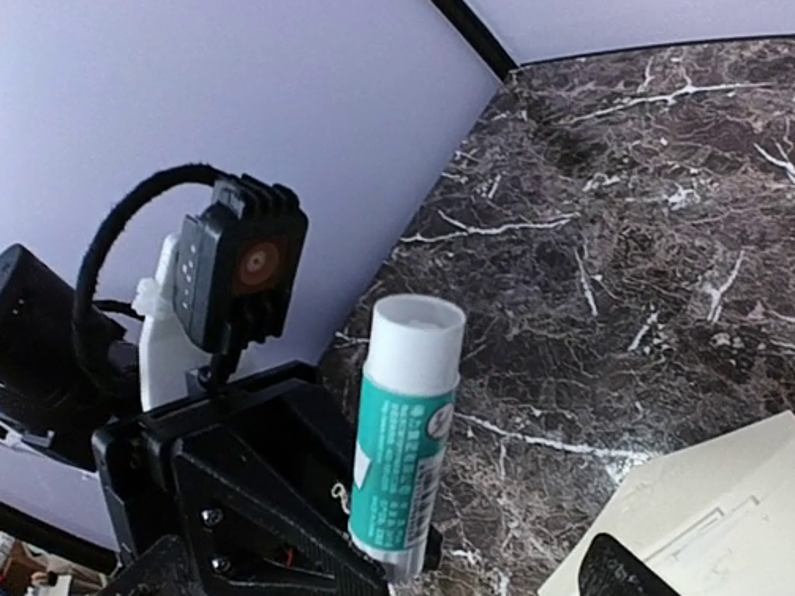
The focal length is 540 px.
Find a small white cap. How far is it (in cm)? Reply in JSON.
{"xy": [418, 331], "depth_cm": 11.8}
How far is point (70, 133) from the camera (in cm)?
56.2
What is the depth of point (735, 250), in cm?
38.3
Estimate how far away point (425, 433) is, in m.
0.12
